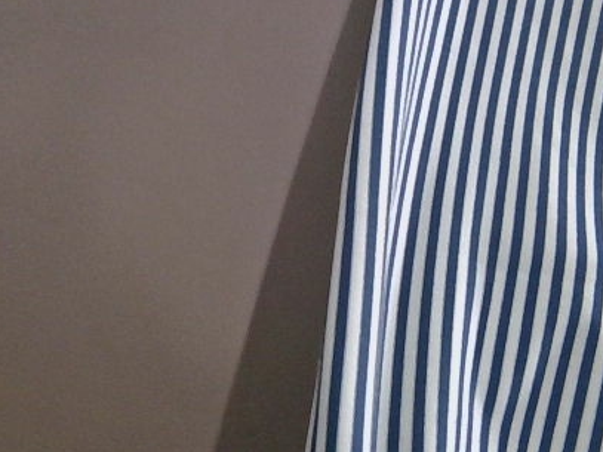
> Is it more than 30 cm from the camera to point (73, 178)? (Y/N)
N.
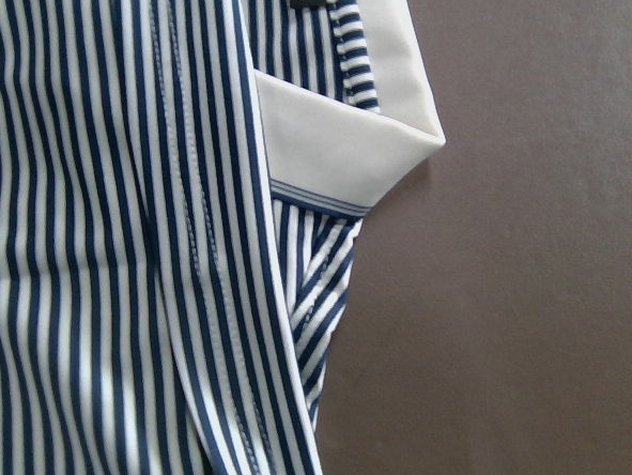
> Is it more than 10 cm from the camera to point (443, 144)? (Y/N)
Y.
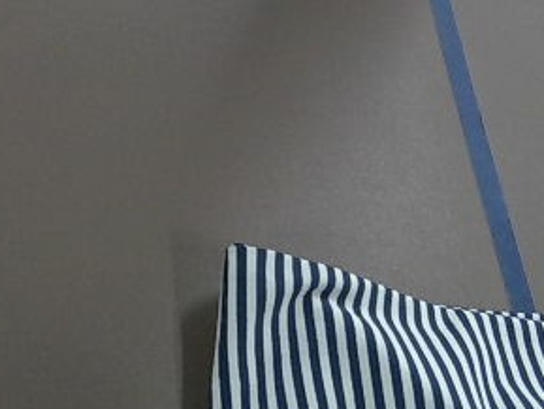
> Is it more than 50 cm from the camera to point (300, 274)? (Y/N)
N.
